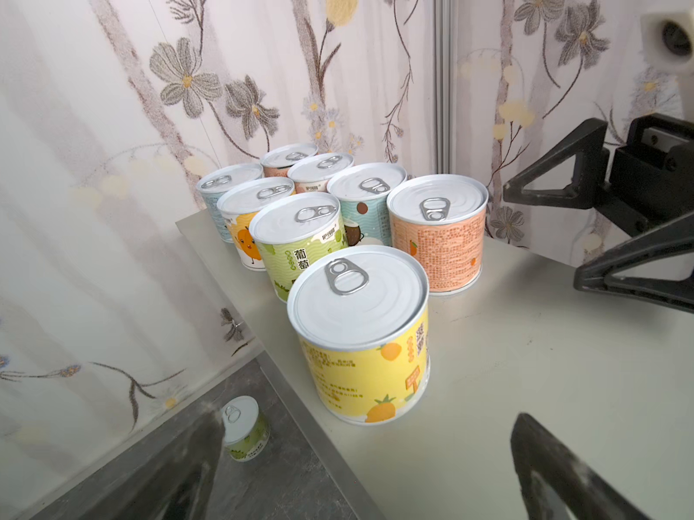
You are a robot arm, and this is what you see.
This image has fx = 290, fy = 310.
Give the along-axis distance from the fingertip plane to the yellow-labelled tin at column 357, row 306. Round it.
2 in.
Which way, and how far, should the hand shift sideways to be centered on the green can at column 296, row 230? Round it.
Left 2 in.
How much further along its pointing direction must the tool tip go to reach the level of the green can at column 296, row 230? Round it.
6 in.
